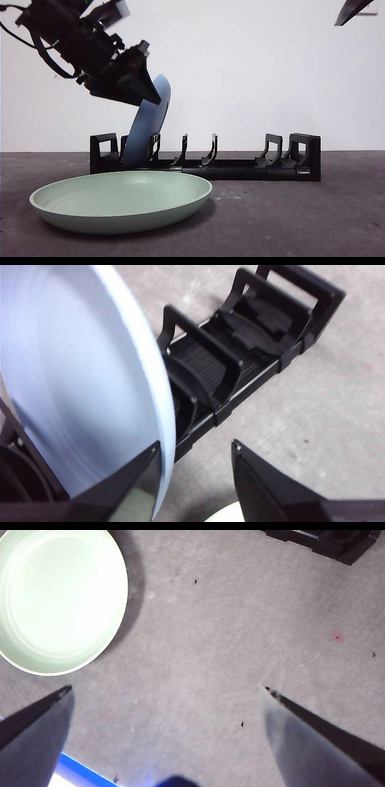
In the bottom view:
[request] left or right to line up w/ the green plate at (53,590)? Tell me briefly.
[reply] Left, no doubt.
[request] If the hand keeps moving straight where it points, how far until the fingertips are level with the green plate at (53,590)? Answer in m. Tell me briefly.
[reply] 0.292 meters.
